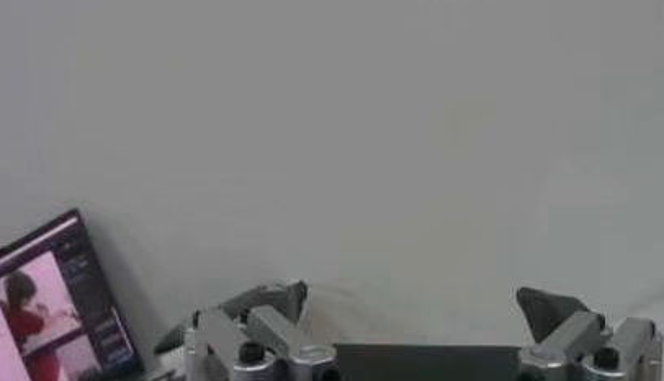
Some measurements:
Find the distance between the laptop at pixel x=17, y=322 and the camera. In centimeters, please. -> I'd estimate 84.1 centimeters.
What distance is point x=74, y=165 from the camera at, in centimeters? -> Close to 79.4 centimeters.
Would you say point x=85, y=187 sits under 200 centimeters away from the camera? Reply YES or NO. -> YES.
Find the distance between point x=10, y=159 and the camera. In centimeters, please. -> Looks like 81.8 centimeters.
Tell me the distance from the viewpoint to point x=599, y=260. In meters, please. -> I'd say 0.640 meters.
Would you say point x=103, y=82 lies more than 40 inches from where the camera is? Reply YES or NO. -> NO.
